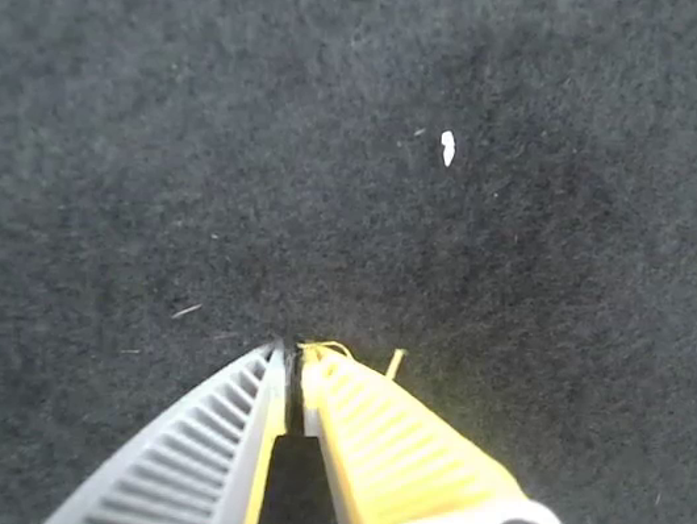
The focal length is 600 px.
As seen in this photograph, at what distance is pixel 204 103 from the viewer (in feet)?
0.425

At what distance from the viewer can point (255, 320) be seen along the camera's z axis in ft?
0.478

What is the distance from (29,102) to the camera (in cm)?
12.7

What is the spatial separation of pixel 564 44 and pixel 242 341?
101 millimetres

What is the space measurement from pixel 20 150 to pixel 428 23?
0.092 meters

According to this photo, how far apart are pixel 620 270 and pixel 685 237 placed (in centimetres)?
1.8

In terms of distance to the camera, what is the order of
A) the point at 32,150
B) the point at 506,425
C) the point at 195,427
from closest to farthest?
1. the point at 195,427
2. the point at 32,150
3. the point at 506,425

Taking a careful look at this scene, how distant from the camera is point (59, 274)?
138 mm

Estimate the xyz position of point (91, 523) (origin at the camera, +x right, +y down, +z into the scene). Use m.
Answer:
(-0.034, 0.035, 0.082)

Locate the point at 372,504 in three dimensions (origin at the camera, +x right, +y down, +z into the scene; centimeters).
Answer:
(0.3, 3.5, 8.7)

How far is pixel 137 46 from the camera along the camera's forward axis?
0.411 feet

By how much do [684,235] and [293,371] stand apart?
0.333ft

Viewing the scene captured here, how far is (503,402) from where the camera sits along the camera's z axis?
157 millimetres

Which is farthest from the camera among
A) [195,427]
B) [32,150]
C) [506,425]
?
[506,425]

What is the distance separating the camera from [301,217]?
0.139m

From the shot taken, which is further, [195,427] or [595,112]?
[595,112]

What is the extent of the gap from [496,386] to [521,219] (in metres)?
0.045

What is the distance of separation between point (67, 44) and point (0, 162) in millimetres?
30

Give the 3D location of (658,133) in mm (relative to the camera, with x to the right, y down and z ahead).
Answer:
(73, -30, 139)

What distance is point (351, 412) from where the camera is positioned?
0.106m

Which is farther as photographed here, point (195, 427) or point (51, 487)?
point (51, 487)

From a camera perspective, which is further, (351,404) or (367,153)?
(367,153)

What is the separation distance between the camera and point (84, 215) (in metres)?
0.135
